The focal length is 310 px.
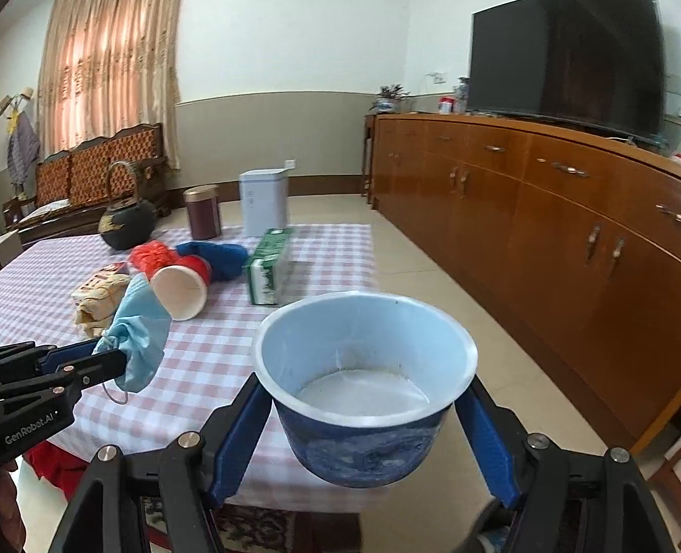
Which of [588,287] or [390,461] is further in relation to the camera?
[588,287]

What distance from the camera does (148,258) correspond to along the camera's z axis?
15.52 inches

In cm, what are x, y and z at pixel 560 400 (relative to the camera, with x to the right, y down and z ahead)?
(67.7, 37.6, 71.7)

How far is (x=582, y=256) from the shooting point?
66.5 cm

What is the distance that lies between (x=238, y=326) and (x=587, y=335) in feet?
2.871

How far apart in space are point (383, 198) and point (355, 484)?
2191 millimetres

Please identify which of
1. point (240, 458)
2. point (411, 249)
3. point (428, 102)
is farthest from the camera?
point (428, 102)

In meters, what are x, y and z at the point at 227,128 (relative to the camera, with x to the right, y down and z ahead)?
(-1.005, -1.303, 2.350)

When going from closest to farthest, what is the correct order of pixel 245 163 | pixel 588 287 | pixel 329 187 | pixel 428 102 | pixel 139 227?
pixel 139 227
pixel 588 287
pixel 428 102
pixel 245 163
pixel 329 187

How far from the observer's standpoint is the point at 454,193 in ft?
4.253

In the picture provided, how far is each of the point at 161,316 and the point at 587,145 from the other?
0.965 m

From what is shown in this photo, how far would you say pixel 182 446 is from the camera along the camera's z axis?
2.65 inches

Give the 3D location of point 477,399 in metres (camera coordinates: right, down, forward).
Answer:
(0.045, 0.040, 0.088)

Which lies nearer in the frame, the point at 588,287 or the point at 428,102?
the point at 588,287

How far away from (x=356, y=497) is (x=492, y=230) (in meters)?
1.103

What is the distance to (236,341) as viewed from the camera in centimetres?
31.0

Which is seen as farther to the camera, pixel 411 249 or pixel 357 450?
pixel 411 249

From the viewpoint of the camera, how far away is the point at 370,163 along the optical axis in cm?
244.2

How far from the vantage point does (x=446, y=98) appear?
1.672 m

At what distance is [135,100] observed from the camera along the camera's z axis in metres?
1.963

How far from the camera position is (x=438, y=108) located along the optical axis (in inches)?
76.32

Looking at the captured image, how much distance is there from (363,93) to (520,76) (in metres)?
1.693

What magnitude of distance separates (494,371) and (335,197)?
2.214 meters
